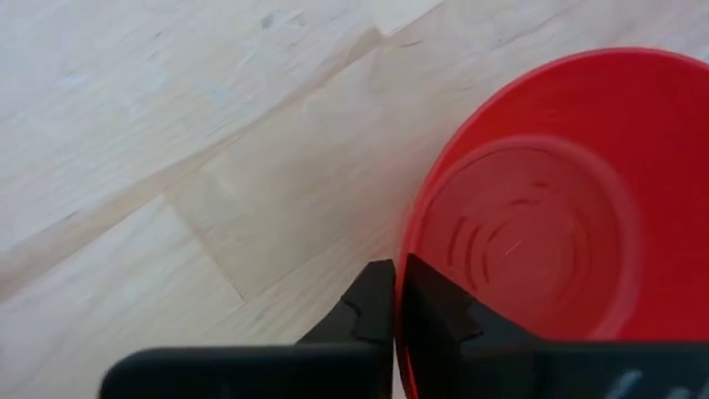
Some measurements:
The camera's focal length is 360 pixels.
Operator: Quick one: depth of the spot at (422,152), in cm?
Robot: Around 13.0 cm
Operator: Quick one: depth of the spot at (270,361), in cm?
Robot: Around 3.6 cm
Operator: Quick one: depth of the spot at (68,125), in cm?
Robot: Around 11.8 cm
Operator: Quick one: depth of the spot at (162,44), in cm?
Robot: Around 11.9 cm
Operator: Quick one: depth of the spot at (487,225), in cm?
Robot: Around 12.4 cm
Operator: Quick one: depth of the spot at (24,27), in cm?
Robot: Around 11.5 cm
